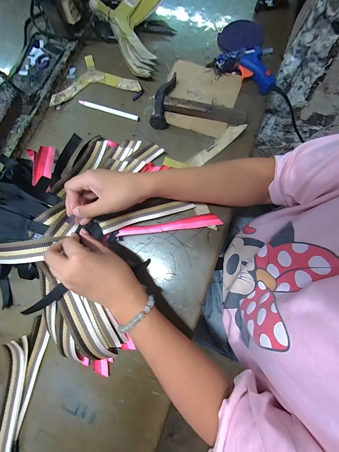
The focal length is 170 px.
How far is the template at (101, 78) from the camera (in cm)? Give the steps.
Edge pixels: (49, 103), (141, 87)
Real size across the view ≈ 20.6 cm
Size in pixels = √((141 − 49)² + (103 − 87)²) = 93 px
Depth = focal length × real size / size in pixels = 170 × 20.6 / 93 = 37.7 cm
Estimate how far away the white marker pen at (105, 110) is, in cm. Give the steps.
Edge pixels: (78, 101), (139, 119)
Real size across the view ≈ 13.3 cm
Size in pixels = √((139 − 78)² + (119 − 101)²) = 64 px
Depth = focal length × real size / size in pixels = 170 × 13.3 / 64 = 35.3 cm
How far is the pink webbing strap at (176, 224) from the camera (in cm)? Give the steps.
Edge pixels: (115, 234), (220, 219)
Real size across the view ≈ 18.8 cm
Size in pixels = √((220 − 115)² + (234 − 219)²) = 106 px
Depth = focal length × real size / size in pixels = 170 × 18.8 / 106 = 30.2 cm
